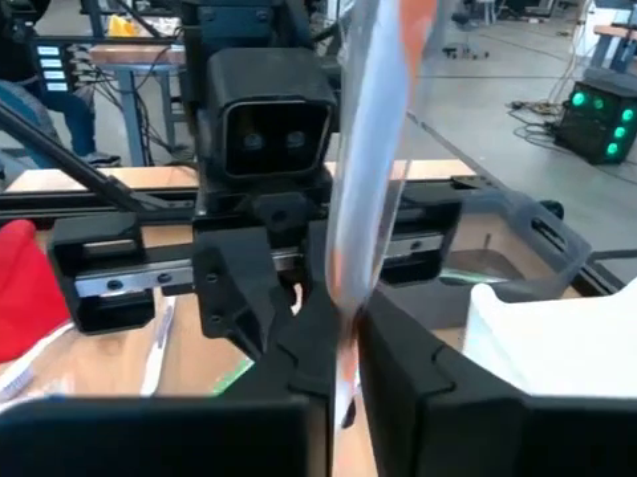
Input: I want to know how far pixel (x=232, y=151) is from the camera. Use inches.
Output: 7.1 in
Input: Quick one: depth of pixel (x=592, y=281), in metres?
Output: 0.476 m
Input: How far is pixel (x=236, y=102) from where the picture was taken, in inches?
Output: 6.4 in
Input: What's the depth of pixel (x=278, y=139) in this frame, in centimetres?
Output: 18.3 cm
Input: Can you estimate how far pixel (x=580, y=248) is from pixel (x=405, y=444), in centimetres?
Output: 42.1 cm
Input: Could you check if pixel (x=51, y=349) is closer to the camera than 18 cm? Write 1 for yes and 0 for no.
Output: 0
